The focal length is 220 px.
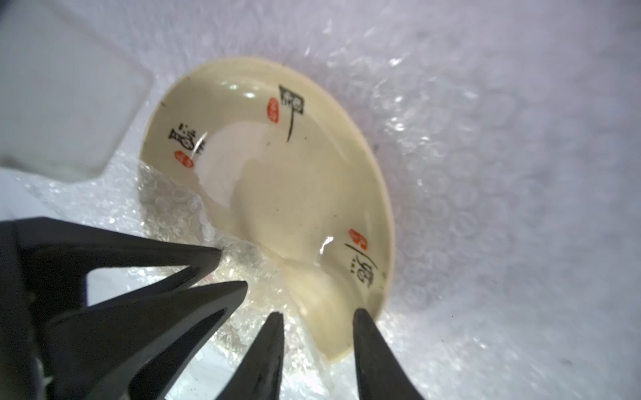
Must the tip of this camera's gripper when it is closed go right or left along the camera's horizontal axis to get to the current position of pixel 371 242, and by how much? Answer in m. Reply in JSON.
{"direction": "right", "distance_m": 0.026}

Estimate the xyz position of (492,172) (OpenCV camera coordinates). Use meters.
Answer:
(0.068, -0.009, 0.086)

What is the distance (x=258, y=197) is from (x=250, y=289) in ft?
0.178

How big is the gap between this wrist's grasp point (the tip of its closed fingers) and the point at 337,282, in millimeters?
28

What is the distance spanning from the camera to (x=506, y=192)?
0.282 feet

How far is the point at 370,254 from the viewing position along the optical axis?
0.354ft

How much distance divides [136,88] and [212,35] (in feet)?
0.251

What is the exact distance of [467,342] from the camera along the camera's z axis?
0.103m

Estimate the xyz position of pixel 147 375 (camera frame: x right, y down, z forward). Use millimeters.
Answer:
(-69, 68, 91)

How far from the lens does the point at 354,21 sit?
0.310 ft

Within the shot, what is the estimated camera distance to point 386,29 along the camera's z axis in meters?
0.091

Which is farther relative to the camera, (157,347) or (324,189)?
(324,189)

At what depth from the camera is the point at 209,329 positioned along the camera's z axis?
0.105 meters

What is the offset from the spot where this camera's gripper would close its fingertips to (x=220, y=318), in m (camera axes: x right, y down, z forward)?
(-0.047, 0.004, 0.014)

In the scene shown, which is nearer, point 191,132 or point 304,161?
point 304,161

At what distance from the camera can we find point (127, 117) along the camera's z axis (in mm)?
166

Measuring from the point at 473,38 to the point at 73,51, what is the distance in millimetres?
271

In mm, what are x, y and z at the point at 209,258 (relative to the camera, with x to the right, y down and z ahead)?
(-59, 32, 125)

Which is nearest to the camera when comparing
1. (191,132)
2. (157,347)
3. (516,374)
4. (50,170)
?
(157,347)

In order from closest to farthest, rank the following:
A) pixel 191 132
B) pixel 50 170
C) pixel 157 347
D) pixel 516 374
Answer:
1. pixel 157 347
2. pixel 516 374
3. pixel 191 132
4. pixel 50 170

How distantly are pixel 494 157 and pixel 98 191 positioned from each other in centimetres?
29.0

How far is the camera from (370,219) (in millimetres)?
105

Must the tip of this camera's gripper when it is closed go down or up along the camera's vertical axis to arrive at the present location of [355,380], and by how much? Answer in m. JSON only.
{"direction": "down", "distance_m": 0.048}

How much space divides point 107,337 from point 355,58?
0.126 m

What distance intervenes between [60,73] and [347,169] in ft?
0.854

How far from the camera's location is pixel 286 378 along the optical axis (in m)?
0.148

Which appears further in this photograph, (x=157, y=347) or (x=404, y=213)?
(x=404, y=213)
